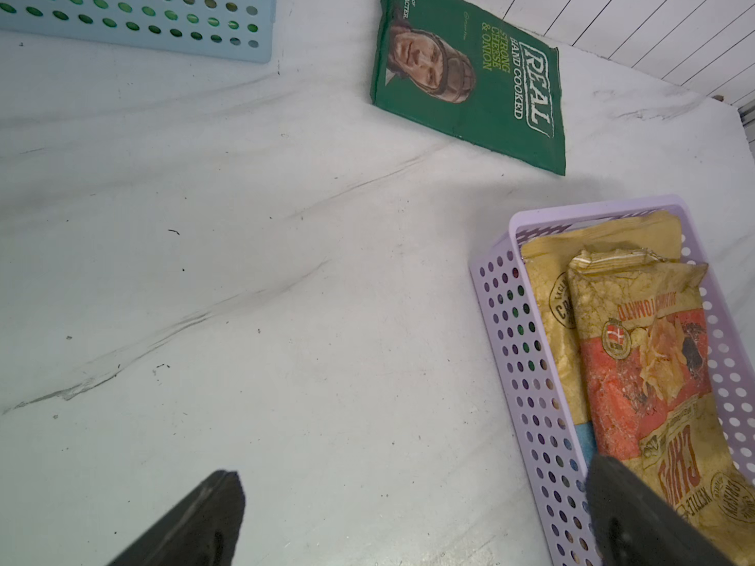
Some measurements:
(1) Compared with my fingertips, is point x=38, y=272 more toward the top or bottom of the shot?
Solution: Point x=38, y=272 is closer to the top edge than the fingertips.
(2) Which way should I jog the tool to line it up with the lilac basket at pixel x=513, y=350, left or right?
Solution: That's right.
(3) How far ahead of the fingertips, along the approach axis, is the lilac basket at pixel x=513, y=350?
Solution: Around 18.6 centimetres forward.
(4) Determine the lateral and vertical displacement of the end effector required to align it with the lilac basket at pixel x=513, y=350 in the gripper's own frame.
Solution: The gripper should go 11.0 centimetres right and 9.9 centimetres down.
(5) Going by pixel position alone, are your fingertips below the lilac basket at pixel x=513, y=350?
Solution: Yes.
